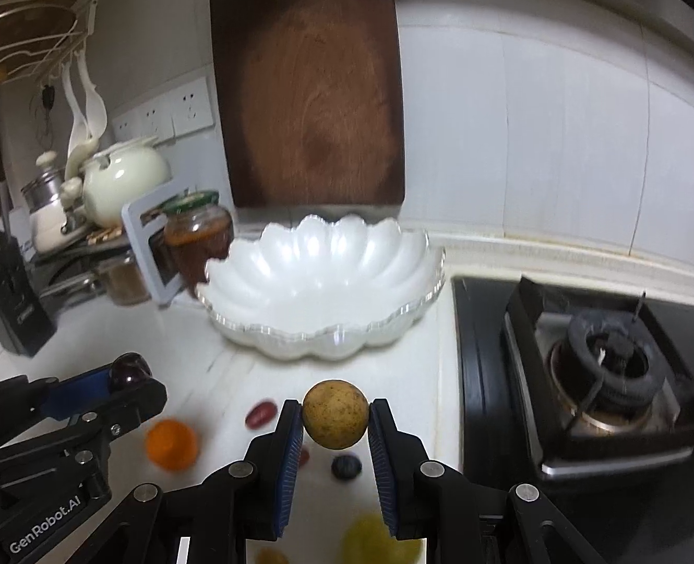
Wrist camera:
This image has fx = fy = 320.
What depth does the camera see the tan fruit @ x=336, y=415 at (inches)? approx. 4.1 in
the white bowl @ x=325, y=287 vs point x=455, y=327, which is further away the white bowl @ x=325, y=287
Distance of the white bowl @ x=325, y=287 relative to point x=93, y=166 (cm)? approx. 41.5 cm
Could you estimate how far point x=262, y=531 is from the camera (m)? approx. 0.055 m
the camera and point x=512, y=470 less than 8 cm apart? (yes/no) no
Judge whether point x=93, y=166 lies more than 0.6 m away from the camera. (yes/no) no
